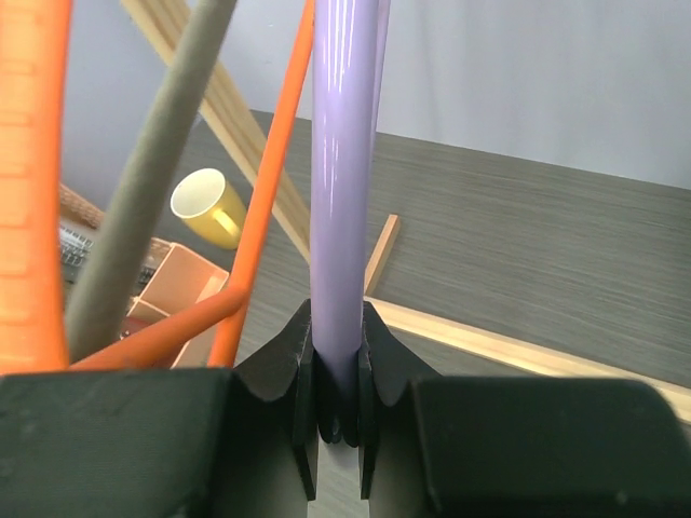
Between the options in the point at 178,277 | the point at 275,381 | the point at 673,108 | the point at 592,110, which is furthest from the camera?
the point at 178,277

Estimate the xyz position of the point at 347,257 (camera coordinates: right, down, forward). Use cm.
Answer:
(0.0, 0.0, 8.9)

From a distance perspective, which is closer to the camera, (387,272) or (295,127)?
(387,272)

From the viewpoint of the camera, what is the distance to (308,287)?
55.2 cm

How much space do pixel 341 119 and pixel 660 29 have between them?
0.42 metres

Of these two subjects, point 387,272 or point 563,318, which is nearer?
point 563,318

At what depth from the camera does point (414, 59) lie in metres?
0.51

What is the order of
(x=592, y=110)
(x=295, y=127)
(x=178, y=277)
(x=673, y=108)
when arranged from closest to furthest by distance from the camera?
(x=673, y=108) → (x=592, y=110) → (x=178, y=277) → (x=295, y=127)

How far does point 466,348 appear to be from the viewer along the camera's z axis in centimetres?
44.3

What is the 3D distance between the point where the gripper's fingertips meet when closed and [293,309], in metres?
0.40

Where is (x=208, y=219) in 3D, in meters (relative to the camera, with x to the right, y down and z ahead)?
(-0.176, -0.050, 0.538)

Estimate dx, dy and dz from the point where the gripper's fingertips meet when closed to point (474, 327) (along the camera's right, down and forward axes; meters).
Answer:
(0.132, 0.052, 0.277)

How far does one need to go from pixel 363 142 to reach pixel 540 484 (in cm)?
6.5

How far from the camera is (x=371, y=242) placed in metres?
0.56

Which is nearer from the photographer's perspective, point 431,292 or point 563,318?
point 563,318

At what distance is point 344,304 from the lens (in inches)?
3.66

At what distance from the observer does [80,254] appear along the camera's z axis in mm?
467

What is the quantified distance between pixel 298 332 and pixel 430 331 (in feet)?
1.22

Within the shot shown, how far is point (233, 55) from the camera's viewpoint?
0.67 meters

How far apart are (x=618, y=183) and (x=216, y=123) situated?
47.8 centimetres

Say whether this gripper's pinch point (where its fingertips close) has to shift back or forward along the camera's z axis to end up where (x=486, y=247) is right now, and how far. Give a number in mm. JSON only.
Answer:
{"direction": "forward", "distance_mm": 361}

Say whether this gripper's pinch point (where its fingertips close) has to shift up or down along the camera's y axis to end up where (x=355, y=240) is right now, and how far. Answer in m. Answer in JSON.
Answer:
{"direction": "up", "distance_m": 0.022}

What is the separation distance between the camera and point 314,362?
9.6cm

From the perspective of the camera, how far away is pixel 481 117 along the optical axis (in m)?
0.54

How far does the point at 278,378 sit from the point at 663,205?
550 mm

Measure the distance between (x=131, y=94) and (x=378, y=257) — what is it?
1.678ft

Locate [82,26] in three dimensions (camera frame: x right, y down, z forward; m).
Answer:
(-0.385, -0.338, 0.609)
